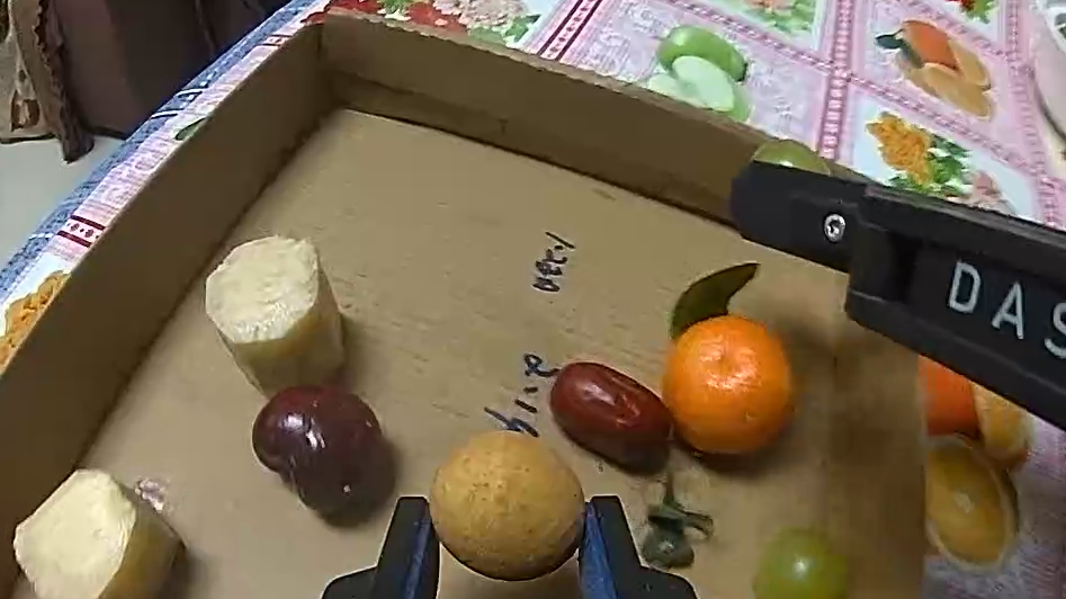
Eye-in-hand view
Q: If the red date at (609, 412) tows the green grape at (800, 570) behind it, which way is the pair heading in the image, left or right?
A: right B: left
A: B
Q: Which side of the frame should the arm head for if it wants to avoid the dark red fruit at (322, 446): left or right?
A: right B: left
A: A
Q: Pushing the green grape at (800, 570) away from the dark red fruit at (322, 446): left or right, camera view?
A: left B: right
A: B
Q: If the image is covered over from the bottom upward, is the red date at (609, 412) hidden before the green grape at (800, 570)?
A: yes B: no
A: B
